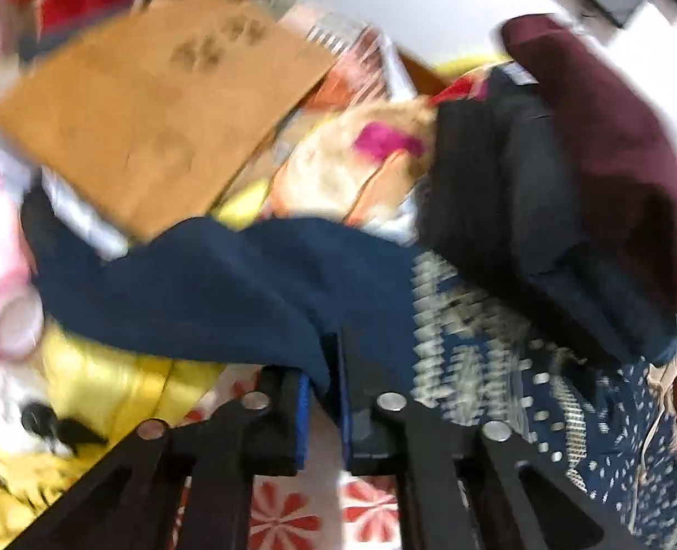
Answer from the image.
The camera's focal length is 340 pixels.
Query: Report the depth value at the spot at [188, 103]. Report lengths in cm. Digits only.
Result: 32.3
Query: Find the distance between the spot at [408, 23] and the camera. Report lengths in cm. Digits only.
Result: 105.5
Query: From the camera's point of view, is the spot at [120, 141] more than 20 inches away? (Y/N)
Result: N
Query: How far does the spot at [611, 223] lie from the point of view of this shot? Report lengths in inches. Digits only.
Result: 4.8
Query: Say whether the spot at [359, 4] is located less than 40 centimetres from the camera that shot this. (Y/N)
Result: N
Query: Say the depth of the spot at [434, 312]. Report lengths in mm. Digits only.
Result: 182
